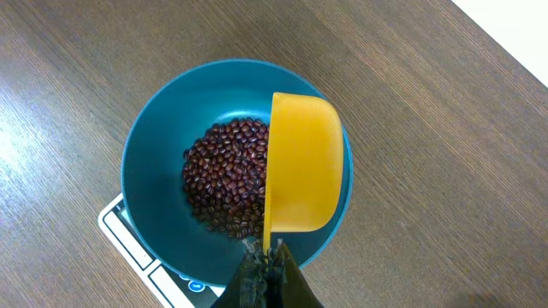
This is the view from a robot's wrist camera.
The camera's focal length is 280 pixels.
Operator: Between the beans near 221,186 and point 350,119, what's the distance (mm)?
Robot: 165
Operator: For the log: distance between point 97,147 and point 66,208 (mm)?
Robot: 71
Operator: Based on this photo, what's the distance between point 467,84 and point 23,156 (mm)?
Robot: 514
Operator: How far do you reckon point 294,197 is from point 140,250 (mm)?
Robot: 229
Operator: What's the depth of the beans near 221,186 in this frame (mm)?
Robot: 258
